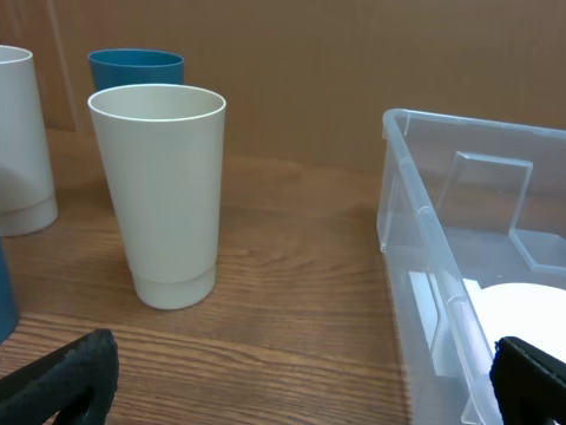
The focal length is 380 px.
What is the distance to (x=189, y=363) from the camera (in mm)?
285

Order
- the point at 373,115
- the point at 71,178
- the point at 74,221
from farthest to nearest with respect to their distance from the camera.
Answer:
the point at 373,115 → the point at 71,178 → the point at 74,221

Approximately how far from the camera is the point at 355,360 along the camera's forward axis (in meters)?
0.295

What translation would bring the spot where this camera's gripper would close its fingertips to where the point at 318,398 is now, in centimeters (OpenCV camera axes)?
(2.0, 9.6, 17.0)

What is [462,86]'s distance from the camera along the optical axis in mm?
522

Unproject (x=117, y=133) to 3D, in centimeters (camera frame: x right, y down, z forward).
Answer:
(-10.0, -4.7, 23.8)

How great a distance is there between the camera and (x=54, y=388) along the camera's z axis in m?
0.075

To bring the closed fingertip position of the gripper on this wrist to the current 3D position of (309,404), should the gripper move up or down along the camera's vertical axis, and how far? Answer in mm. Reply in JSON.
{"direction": "down", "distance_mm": 98}

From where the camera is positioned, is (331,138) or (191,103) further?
(331,138)

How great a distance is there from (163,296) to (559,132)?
456mm

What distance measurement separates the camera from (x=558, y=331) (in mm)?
304

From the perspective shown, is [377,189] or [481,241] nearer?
[481,241]

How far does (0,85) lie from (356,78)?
1.338ft

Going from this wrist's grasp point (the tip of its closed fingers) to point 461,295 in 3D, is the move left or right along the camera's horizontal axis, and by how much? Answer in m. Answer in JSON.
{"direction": "right", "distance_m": 0.077}

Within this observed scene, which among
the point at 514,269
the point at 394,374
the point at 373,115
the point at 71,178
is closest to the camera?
the point at 394,374

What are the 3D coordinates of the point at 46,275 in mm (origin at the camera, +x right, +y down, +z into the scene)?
(-211, 57, 356)

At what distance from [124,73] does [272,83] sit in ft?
0.827

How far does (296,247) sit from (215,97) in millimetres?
190

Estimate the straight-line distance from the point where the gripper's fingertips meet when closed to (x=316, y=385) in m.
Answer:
0.202

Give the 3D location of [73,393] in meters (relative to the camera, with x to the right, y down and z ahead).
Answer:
(-0.043, 0.037, 0.081)

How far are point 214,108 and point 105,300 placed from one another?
187 mm

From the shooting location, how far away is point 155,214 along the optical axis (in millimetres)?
271

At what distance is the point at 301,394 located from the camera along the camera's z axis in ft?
0.878

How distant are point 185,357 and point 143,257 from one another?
81 millimetres

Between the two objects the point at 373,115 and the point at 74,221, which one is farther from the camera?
the point at 373,115

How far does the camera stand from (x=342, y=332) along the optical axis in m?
0.319

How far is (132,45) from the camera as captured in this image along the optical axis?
0.571 meters
